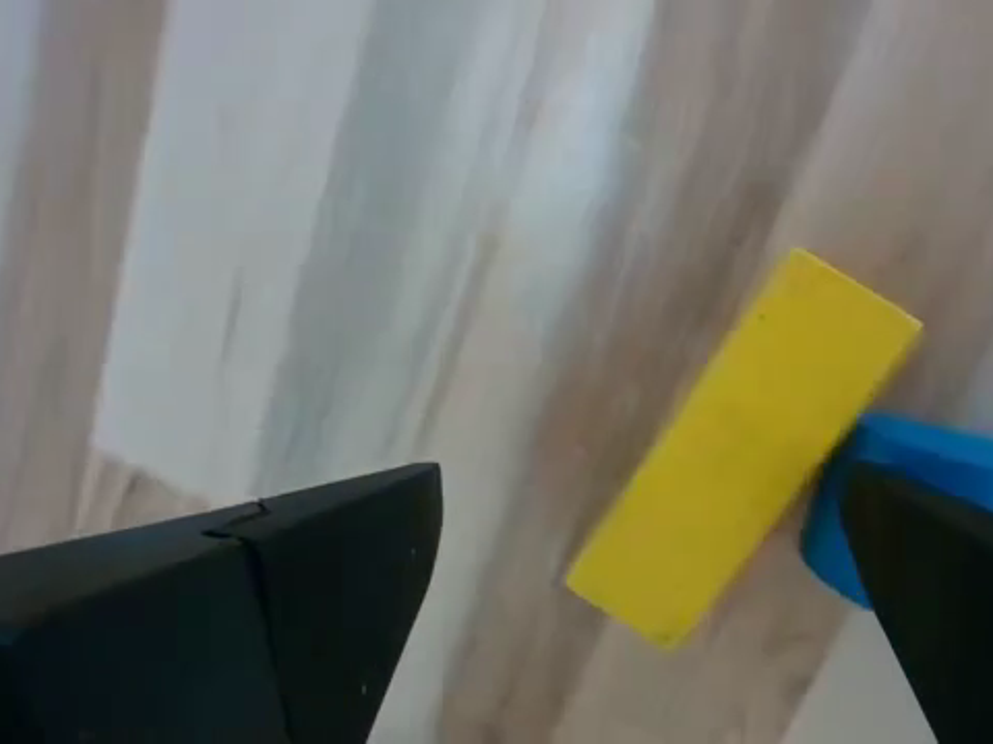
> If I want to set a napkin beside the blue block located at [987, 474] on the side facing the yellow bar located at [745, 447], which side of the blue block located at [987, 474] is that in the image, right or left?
left
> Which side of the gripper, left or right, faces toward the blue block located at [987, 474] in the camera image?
right
